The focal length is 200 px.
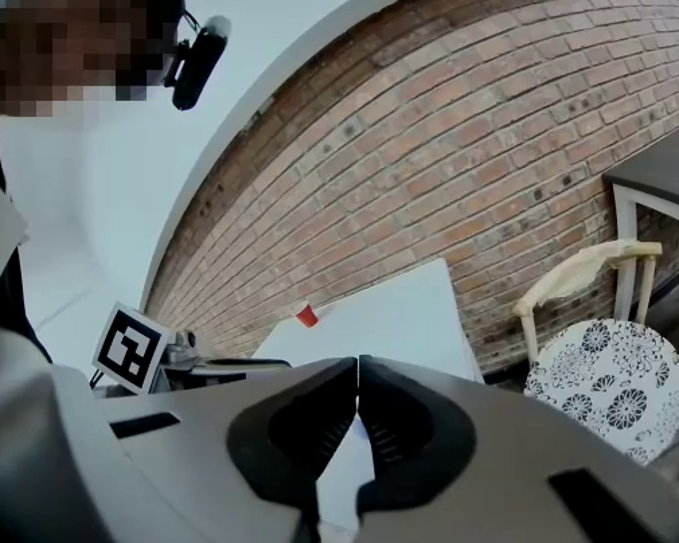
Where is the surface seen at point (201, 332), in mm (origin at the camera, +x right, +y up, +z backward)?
(-1146, -514, -1501)

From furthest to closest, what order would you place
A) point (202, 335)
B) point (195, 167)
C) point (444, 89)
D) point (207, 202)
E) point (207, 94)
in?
1. point (202, 335)
2. point (207, 202)
3. point (195, 167)
4. point (207, 94)
5. point (444, 89)

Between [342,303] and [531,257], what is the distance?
686 mm

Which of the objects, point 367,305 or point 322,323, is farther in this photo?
point 322,323

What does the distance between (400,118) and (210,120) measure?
563 mm

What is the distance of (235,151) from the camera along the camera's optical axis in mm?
646

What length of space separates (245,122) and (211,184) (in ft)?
1.14

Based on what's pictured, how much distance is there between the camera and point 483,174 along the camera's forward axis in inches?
17.35

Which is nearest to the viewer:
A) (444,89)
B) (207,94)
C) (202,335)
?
(444,89)

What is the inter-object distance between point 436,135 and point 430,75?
0.17 m

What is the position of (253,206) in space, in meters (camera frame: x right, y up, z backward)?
(-0.338, 0.249, -0.738)

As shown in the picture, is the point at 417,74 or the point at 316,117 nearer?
the point at 417,74

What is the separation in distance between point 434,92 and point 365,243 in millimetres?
499

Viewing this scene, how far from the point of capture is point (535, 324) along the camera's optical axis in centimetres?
60.0

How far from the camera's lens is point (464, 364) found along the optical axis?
0.27 m

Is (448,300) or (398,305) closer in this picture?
(448,300)

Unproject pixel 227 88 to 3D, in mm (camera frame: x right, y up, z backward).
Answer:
(-328, 504, -407)

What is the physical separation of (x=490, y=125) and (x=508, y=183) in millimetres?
170

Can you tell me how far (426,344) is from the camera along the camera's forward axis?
0.36m

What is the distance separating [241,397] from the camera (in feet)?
0.22

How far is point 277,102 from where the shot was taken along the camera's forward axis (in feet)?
1.70

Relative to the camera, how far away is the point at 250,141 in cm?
61.2

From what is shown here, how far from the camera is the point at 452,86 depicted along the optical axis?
1.171 ft
